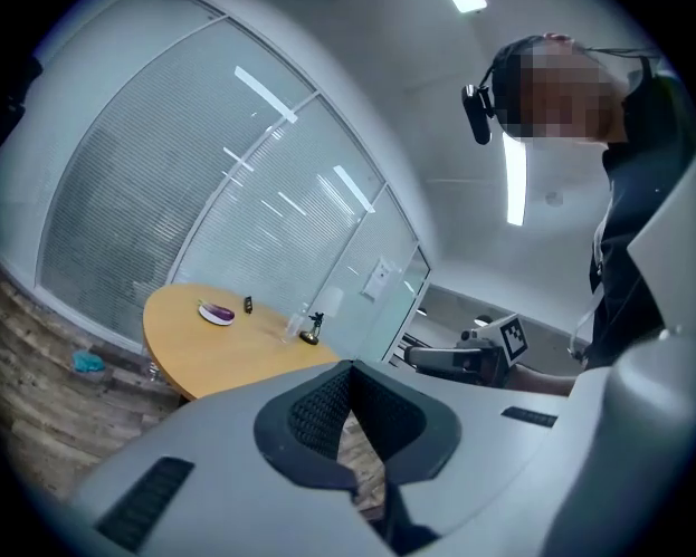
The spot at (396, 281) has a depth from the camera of two hundred thirty-nine centimetres.
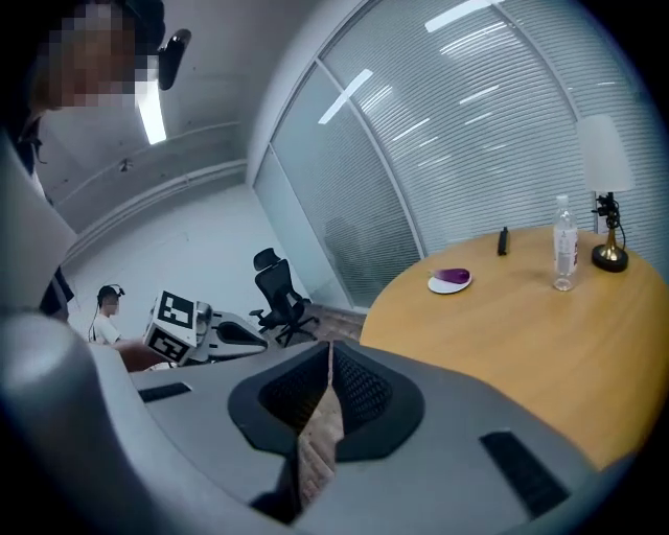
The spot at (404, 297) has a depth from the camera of fifty-seven centimetres.
